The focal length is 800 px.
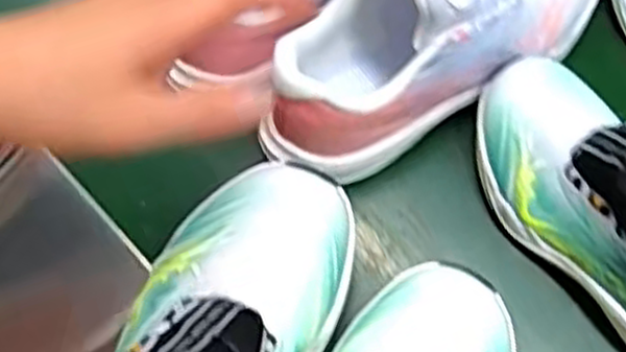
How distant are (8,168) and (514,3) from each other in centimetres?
32.0

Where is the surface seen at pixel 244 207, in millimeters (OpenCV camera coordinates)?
(-35, 16, 426)

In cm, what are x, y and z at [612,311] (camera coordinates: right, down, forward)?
(17.2, 7.8, 44.6)

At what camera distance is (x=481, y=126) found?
482mm

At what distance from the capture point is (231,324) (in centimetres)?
37.6

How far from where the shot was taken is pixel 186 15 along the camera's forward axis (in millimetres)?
299

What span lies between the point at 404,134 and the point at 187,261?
0.499 ft

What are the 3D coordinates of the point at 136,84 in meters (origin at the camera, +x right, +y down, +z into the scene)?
(-0.062, -0.033, 0.293)

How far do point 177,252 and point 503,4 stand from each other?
23.3 cm

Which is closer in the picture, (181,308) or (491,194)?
(181,308)

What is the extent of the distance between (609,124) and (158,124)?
0.879 ft

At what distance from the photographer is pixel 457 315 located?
0.405m

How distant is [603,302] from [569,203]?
0.204 ft

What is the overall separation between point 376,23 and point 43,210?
51.0 centimetres

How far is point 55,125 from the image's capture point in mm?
289

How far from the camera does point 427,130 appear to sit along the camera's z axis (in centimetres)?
49.9

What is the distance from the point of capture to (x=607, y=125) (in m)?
0.443

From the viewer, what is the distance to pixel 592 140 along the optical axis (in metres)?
0.439

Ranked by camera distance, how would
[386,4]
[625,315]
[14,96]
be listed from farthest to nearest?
[386,4] → [625,315] → [14,96]

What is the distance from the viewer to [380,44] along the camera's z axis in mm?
514

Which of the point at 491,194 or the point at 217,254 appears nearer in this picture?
the point at 217,254

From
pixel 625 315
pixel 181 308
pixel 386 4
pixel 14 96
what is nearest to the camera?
pixel 14 96

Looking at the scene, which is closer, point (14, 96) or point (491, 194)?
point (14, 96)
